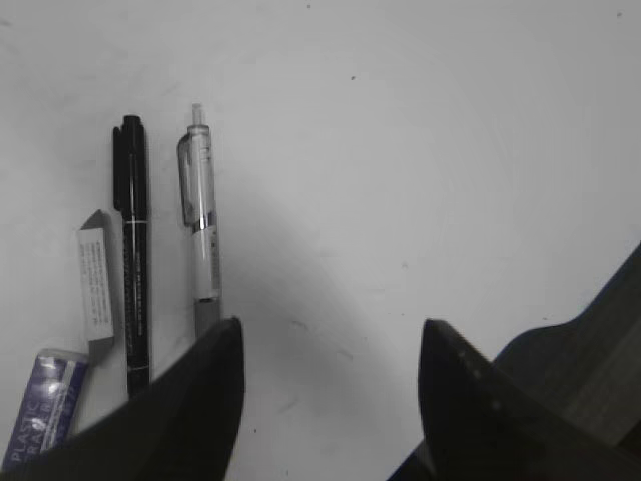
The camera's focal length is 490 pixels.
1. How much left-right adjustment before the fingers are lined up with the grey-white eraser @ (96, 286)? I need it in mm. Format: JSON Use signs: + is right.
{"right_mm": -97}
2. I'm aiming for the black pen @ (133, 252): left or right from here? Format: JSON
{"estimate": "left"}
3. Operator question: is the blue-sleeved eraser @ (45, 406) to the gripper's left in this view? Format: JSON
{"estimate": true}
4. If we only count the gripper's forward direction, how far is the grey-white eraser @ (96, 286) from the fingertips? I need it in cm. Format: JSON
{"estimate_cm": 8.3}
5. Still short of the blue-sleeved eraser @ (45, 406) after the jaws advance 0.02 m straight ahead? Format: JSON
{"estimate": true}
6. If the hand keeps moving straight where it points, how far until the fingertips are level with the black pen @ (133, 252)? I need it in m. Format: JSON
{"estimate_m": 0.097}
